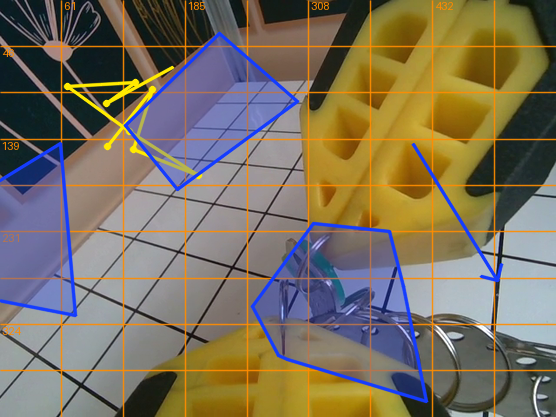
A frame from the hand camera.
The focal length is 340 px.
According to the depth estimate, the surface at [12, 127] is 19.9 inches from the camera.
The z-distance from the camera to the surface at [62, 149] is 22.5 inches.
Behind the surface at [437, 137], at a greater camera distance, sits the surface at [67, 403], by 12.6 inches.
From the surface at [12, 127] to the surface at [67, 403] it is 15.5 inches.
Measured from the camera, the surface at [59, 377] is 16.4 inches away.
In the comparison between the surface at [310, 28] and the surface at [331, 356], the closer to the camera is the surface at [331, 356].
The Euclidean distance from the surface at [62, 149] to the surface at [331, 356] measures 25.0 inches.
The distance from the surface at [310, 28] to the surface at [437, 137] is 31.1 inches.
